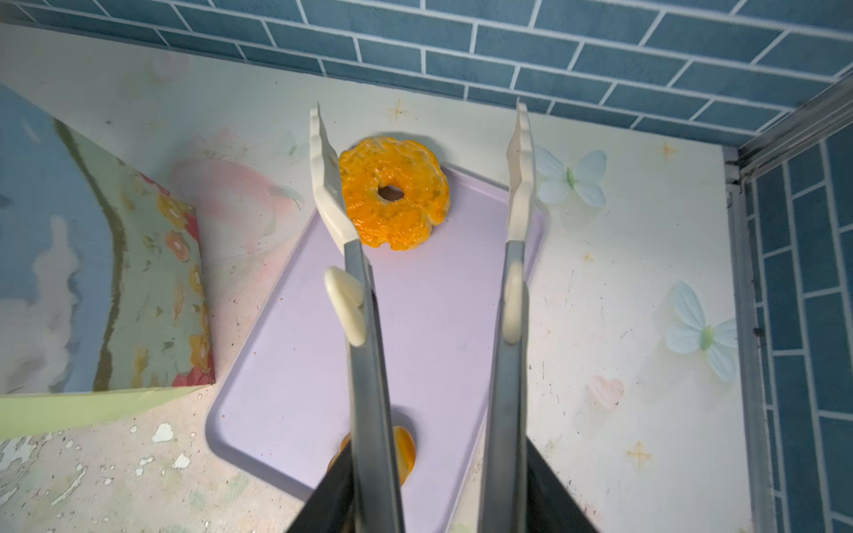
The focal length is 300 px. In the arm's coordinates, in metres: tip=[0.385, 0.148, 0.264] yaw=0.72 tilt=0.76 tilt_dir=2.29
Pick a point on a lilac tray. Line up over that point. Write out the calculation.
Lilac tray: pixel (429, 323)
Spot straight below the gripper: (429, 398)
Gap right in the picture ≈ 0.000 m
Gap up in the picture ≈ 0.077 m
Picture right, in the arm's axes = (cos(yaw), sin(yaw)) = (cos(0.72), sin(0.72)) = (0.752, 0.659)
Picture up, in the arm's axes = (-sin(yaw), cos(yaw)) = (-0.659, 0.752)
Move = gap right × picture right + gap up × picture up = 0.000 × (0.752, 0.659) + 0.077 × (-0.659, 0.752) = (-0.051, 0.058) m
New position = tip + move = (0.385, 0.148) + (-0.051, 0.058) = (0.334, 0.206) m
Distance to move = √((-0.051)² + 0.058²) = 0.077 m
Lined up before the move (within 0.02 m)? 0.077 ≥ 0.02, so no
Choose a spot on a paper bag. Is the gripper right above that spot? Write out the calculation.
Paper bag: pixel (92, 276)
Spot straight below the gripper: (429, 398)
Gap right in the picture ≈ -0.237 m
Gap up in the picture ≈ 0.085 m
Picture right, in the arm's axes = (cos(yaw), sin(yaw)) = (cos(0.72), sin(0.72)) = (0.752, 0.659)
Picture up, in the arm's axes = (-sin(yaw), cos(yaw)) = (-0.659, 0.752)
Move = gap right × picture right + gap up × picture up = -0.237 × (0.752, 0.659) + 0.085 × (-0.659, 0.752) = (-0.234, -0.092) m
New position = tip + move = (0.385, 0.148) + (-0.234, -0.092) = (0.151, 0.056) m
Distance to move = √((-0.234)² + (-0.092)²) = 0.251 m
Lined up (within 0.02 m)? 0.251 ≥ 0.02, so no
